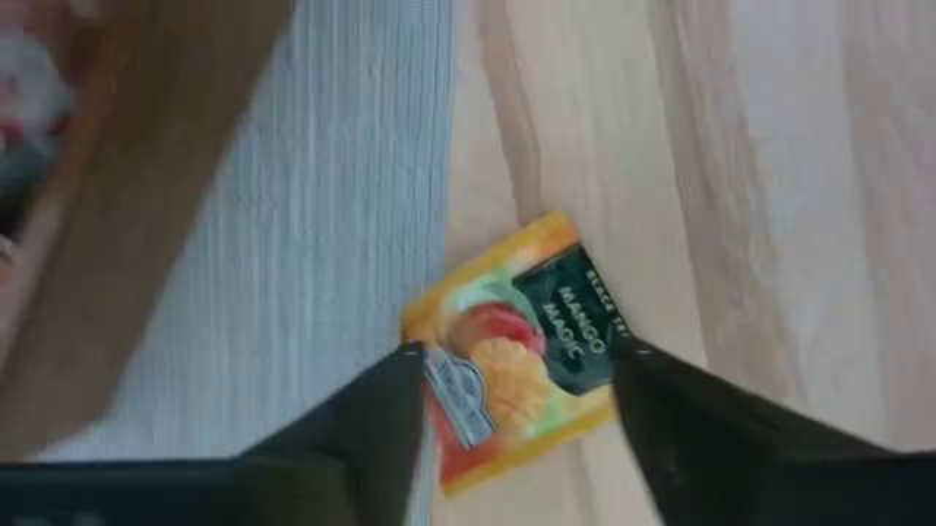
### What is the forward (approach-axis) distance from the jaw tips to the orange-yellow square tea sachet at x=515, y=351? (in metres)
0.021 metres

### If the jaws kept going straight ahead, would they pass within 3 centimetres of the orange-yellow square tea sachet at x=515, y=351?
yes

